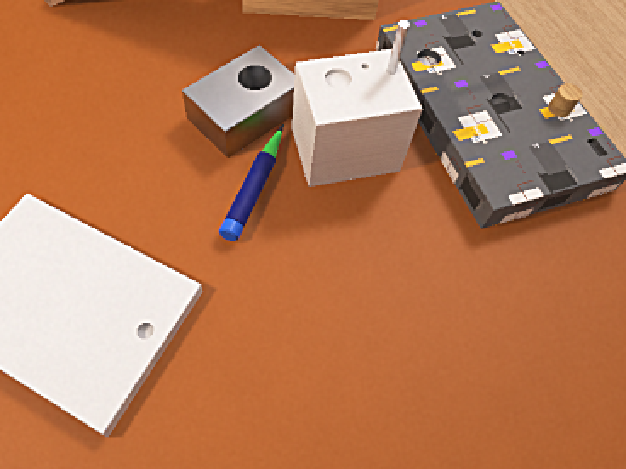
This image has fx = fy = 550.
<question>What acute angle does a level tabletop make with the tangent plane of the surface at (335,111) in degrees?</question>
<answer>0 degrees</answer>
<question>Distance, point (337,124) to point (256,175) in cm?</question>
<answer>6.5 cm</answer>
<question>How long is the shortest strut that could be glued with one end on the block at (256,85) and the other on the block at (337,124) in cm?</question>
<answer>0.8 cm</answer>
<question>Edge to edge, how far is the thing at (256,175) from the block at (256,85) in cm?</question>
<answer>0.5 cm</answer>
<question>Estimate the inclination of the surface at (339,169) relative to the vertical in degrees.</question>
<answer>0 degrees</answer>
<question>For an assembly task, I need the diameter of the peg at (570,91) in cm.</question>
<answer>1.5 cm</answer>
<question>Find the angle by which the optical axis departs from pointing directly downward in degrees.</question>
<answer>29 degrees</answer>
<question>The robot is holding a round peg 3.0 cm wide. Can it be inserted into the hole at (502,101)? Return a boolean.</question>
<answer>False</answer>
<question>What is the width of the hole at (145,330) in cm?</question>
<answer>0.9 cm</answer>
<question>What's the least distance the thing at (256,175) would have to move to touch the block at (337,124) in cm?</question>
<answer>0.6 cm</answer>
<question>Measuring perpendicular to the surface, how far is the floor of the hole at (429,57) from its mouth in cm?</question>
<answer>0.6 cm</answer>
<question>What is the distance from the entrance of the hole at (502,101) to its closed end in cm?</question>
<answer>0.4 cm</answer>
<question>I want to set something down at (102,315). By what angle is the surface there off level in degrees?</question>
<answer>0 degrees</answer>
